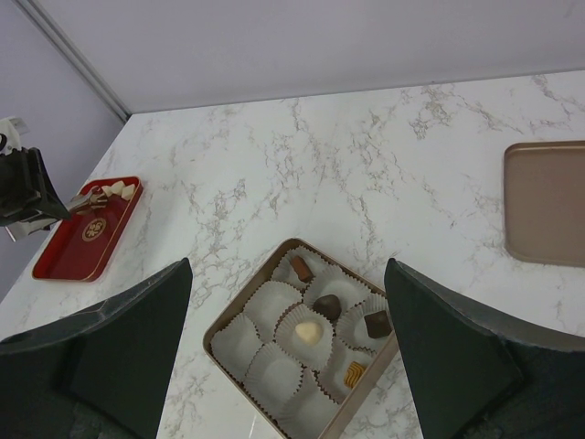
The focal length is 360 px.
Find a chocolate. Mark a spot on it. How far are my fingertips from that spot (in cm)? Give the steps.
Where the fingertips would meet: at (286, 270), depth: about 14.9 cm
Chocolate: at (378, 326), depth: about 41.3 cm
Ahead = object depth - fingertip depth = 41.3 - 14.9 = 26.4 cm
Right of the fingertips: about 10.4 cm
Down from the fingertips: about 10.2 cm
Distance = sqrt(ahead^2 + right^2 + down^2) = sqrt(26.4^2 + 10.4^2 + 10.2^2) = 30.2 cm
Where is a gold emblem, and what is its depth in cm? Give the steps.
Pixel: (94, 229)
Edges: (83, 240), (104, 219)
Span in pixels = sqrt((104 - 83)^2 + (240 - 219)^2) = 30 px
Physical span: about 5.6 cm
Distance from the camera = focal length * physical span / span in pixels = 360 * 5.6 / 30 = 67.2 cm
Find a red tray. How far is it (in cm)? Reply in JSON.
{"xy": [78, 251], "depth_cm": 69.3}
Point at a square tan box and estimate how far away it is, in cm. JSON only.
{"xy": [356, 397], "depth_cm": 36.2}
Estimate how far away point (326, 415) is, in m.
0.380
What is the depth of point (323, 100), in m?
0.715
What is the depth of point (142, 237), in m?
0.660
